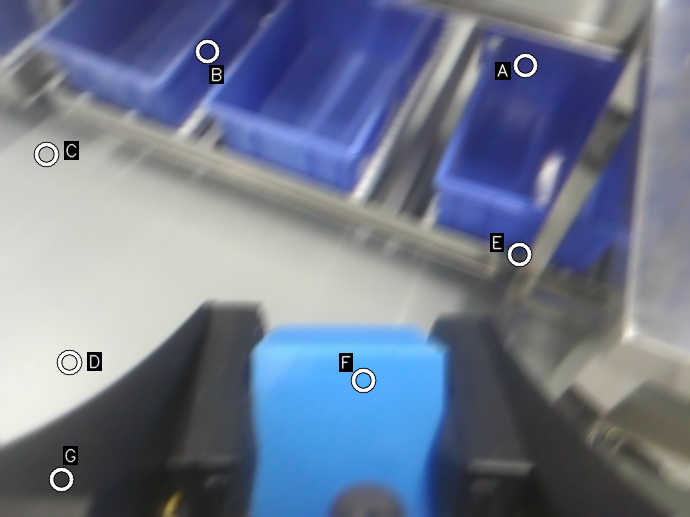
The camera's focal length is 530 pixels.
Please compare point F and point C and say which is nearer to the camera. point F
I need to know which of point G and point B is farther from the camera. point B
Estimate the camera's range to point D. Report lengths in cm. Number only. 117.1
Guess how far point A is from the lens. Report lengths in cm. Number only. 109.2
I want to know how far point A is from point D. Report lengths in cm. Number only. 115.6
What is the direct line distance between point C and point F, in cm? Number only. 161.0
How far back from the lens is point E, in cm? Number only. 101.9
